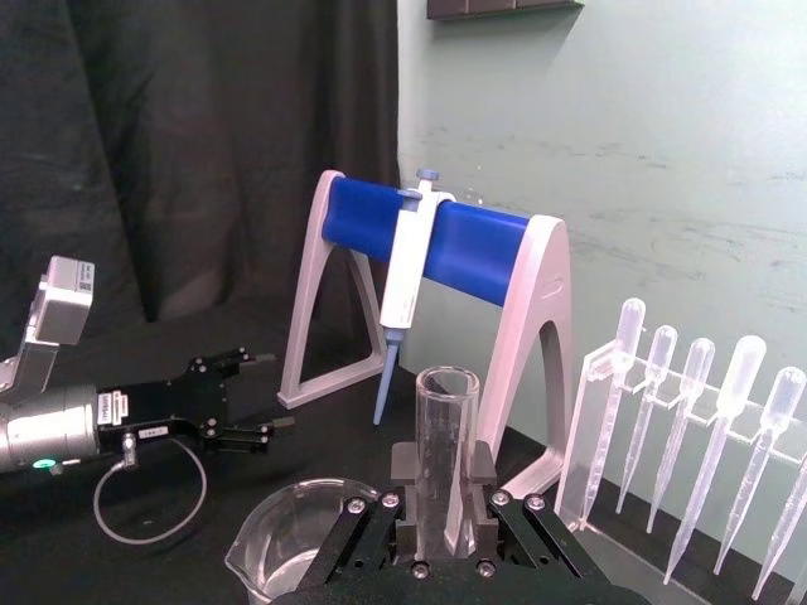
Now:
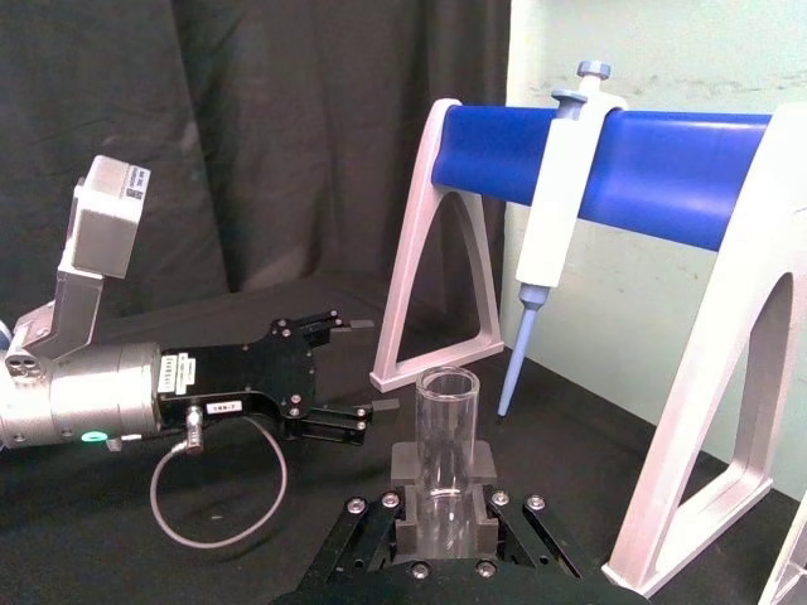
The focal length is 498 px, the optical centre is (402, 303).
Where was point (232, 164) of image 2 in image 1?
[146, 206]
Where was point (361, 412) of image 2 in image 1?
[264, 429]
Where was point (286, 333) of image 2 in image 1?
[202, 369]
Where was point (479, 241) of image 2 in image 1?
[366, 280]
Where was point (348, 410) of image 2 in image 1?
[254, 428]
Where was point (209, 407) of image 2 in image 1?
[141, 433]
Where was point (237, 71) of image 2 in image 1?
[149, 123]
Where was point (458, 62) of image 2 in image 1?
[353, 113]
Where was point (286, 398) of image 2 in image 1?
[204, 422]
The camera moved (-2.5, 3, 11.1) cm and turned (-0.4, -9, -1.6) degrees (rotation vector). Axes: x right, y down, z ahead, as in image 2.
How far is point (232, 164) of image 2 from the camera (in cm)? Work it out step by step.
In image 1: (146, 206)
Lens distortion: small
With the camera's turn undone = (146, 206) rotated by (0.4, 9, 1.6) degrees = (241, 203)
Parallax in y = 203 − 164 = 39 px
Pixels from centre = 203 − 303 = -100 px
Depth = (focal length × move down − pixels from centre × move ahead) / parallax = (498 × 3 − (-100) × 11.1) / 39 = (1494 − (-1110)) / 39 = 2604 / 39 = 66.8 cm
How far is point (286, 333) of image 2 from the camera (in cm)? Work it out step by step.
In image 1: (202, 369)
Lens distortion: small
With the camera's turn undone = (202, 369) rotated by (0.4, 9, 1.6) degrees = (287, 358)
Parallax in y = 358 − 333 = 25 px
Pixels from centre = 358 − 303 = 55 px
Depth = (focal length × move down − pixels from centre × move ahead) / parallax = (498 × 3 − 55 × 11.1) / 25 = (1494 − 610.5) / 25 = 883.5 / 25 = 35.3 cm
